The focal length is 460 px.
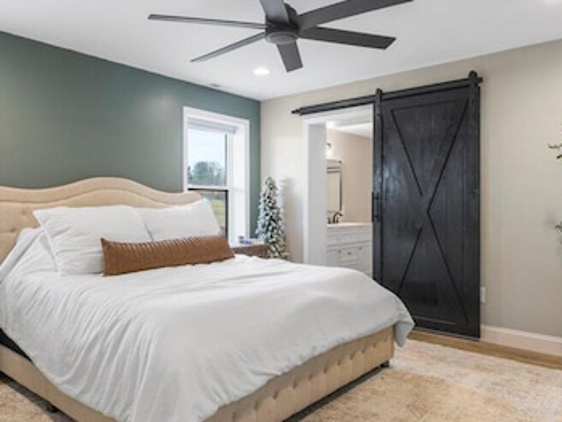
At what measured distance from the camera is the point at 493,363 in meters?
3.64

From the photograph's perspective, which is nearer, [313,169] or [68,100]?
[68,100]

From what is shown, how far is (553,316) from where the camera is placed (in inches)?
154

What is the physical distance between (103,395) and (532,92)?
13.0 ft

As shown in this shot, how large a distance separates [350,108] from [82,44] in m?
2.75

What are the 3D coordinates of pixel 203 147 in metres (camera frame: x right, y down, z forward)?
(-0.94, -0.75, 5.37)

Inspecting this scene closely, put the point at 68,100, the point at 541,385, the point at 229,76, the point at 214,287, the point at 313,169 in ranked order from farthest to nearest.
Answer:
the point at 313,169 > the point at 229,76 > the point at 68,100 > the point at 541,385 > the point at 214,287

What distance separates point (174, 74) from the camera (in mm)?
4654

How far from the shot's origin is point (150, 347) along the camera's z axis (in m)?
1.88

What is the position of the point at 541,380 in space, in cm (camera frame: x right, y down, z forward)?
(178, 118, 330)

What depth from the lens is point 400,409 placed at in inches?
108

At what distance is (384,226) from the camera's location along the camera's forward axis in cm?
482

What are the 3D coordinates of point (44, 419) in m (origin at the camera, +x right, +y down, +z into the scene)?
(-1.33, 1.17, 2.45)

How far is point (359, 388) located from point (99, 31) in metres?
3.23

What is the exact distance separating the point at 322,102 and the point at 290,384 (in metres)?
3.60

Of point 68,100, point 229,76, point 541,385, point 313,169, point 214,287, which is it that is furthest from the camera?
point 313,169

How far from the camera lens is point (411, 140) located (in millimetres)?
4606

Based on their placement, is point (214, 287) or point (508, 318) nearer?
point (214, 287)

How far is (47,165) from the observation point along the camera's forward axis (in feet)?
12.1

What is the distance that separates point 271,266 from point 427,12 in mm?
2102

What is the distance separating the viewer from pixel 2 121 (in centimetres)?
341

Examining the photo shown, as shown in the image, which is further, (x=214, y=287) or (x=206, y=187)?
(x=206, y=187)

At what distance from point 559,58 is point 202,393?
3815mm
